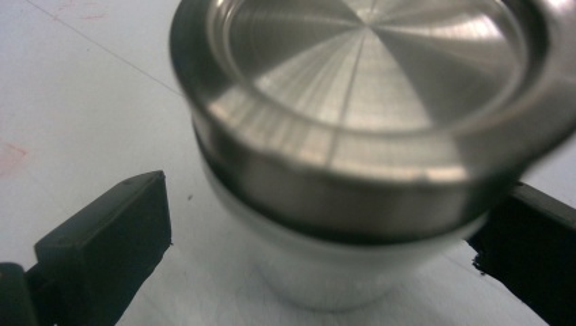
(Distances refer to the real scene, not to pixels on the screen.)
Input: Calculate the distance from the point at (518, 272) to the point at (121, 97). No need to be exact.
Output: About 22 centimeters.
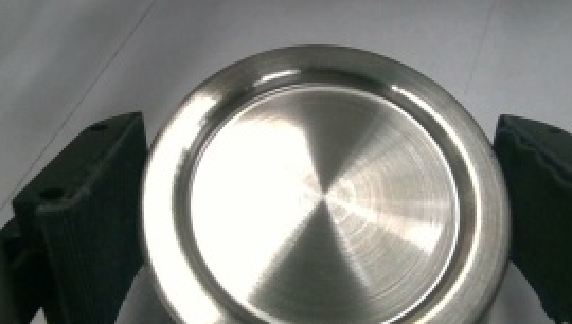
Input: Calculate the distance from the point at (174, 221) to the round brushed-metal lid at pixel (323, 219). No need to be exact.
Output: About 3 centimeters.
